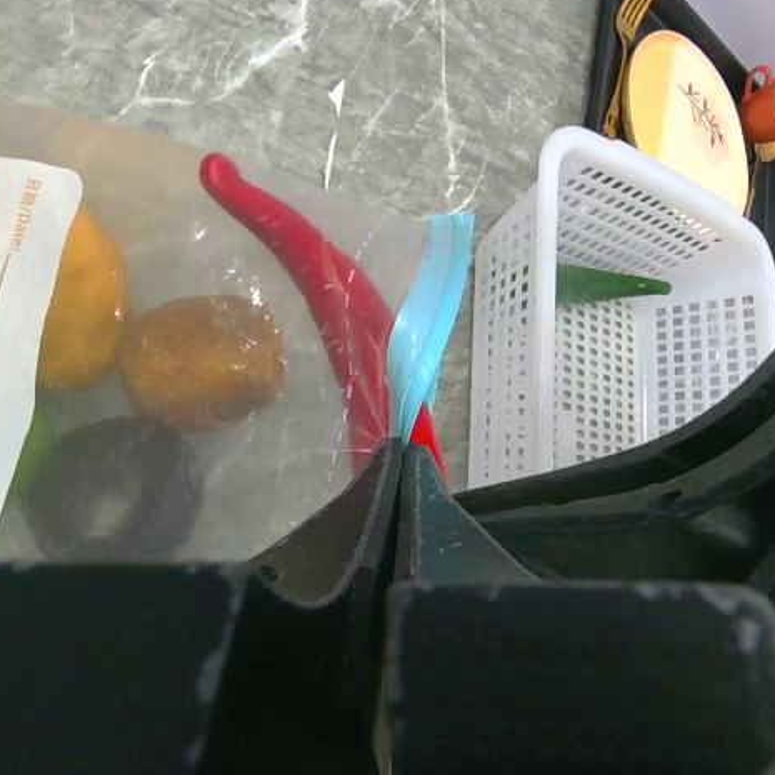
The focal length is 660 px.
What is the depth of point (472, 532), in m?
0.092
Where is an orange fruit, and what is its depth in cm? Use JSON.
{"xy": [89, 312], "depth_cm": 25.2}
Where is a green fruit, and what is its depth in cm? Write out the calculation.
Pixel: (40, 434)
Opposite edges: (21, 495), (48, 415)
Size in the image = √((48 - 21)² + (495 - 415)²) = 84 px
Actual size ≈ 3.1 cm
Depth = focal length · actual size / size in the image = 660 · 3.1 / 84 = 24.4 cm
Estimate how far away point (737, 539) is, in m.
0.144
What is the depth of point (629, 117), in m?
0.579
